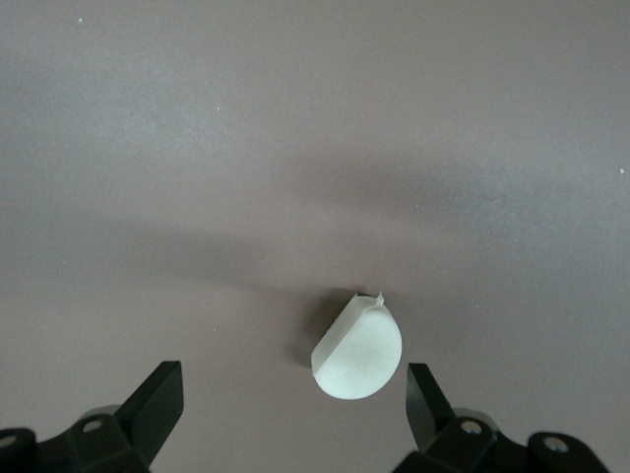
The spot at pixel (x=223, y=190) — depth, in millimetres?
240 mm
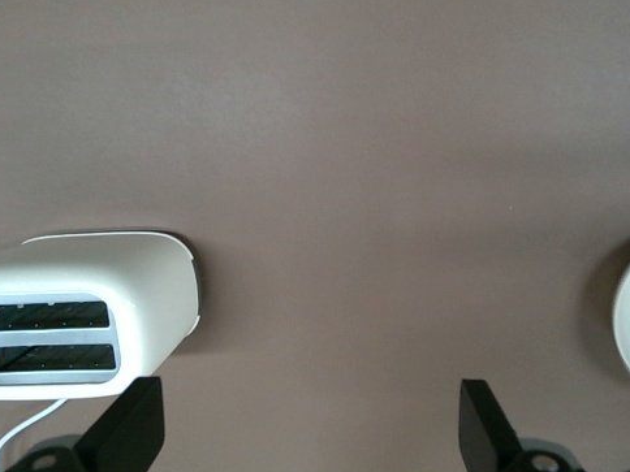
The spot at pixel (x=323, y=7) — depth, in millimetres?
540 mm
